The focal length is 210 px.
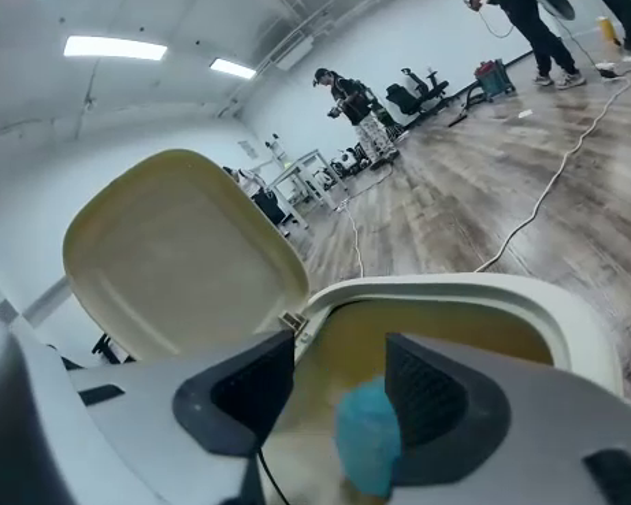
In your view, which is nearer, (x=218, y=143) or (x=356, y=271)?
(x=356, y=271)

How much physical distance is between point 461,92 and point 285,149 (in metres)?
4.582

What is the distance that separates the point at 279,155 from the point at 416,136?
3.637 m

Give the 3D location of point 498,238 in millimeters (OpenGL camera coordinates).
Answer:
(609, 33, -538)

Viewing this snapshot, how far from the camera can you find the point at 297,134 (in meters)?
4.742

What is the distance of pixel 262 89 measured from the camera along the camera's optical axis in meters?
4.214

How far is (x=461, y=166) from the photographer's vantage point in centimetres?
106.5

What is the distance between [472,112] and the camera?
1.725 meters

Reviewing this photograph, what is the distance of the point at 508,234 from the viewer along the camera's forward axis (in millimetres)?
517

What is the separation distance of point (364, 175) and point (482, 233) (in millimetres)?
2612

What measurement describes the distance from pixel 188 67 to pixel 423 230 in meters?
4.293

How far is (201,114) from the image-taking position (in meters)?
3.696

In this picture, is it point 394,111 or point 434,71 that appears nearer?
point 434,71

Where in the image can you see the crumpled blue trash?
(370, 437)

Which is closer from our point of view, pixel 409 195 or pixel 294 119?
pixel 409 195

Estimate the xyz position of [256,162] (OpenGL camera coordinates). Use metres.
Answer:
(-1.488, 2.211, -4.741)

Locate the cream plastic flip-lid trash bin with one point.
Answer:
(513, 293)

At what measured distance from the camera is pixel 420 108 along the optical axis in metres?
3.432

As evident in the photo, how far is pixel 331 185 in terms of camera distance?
15.137ft
